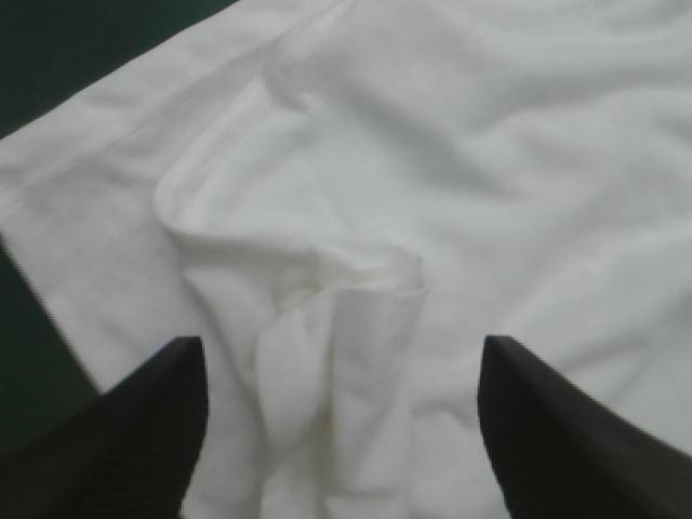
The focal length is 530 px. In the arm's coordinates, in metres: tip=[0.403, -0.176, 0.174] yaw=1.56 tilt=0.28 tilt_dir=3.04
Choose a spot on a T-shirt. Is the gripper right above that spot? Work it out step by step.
T-shirt: pixel (357, 293)
Going straight down, the gripper lands at: (340, 299)
Error right in the image ≈ 0.006 m
Error up in the image ≈ 0.003 m
Image right, in the arm's axes = (cos(yaw), sin(yaw)) = (cos(1.56), sin(1.56)) = (0.011, 1.000)
Image up, in the arm's axes = (-sin(yaw), cos(yaw)) = (-1.000, 0.011)
Move = error right * image right + error up * image up = 0.006 * (0.011, 1.000) + 0.003 * (-1.000, 0.011) = (-0.003, 0.006) m
New position = tip + move = (0.403, -0.176) + (-0.003, 0.006) = (0.400, -0.170) m
Length of the move = sqrt((-0.003)^2 + 0.006^2) = 0.007 m
Lined up (within 0.02 m)? 0.007 < 0.02, so yes
